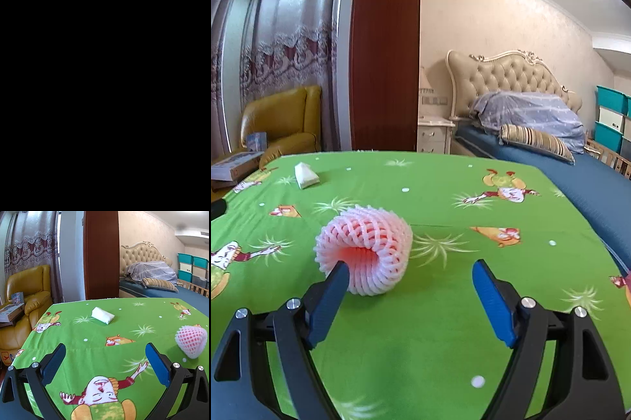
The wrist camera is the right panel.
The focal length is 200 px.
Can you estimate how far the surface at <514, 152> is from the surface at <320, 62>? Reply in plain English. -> As the crow flies, the surface at <320, 62> to the surface at <514, 152> is 1750 mm.
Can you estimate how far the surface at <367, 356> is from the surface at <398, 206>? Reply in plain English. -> As the crow flies, the surface at <398, 206> to the surface at <367, 356> is 211 mm.
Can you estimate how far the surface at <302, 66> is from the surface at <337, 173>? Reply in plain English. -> As the crow flies, the surface at <337, 173> to the surface at <302, 66> is 1762 mm.
